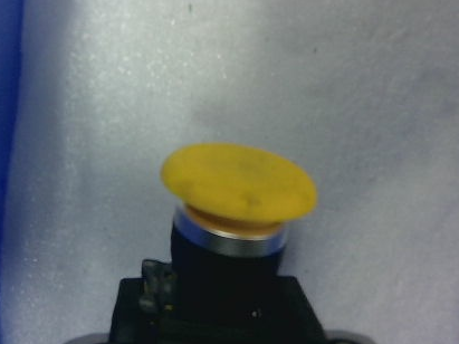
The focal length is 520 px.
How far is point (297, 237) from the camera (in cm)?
17.3
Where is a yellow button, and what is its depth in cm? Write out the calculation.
Pixel: (239, 183)
Edges: (162, 168), (315, 198)
Span in the image = √((315 − 162)² + (198 − 168)²) = 156 px
Actual span ≈ 4.5 cm
Distance = focal length × actual span ÷ span in the image = 520 × 4.5 ÷ 156 = 15.0 cm
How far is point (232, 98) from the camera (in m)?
0.16
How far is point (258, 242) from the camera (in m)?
0.13
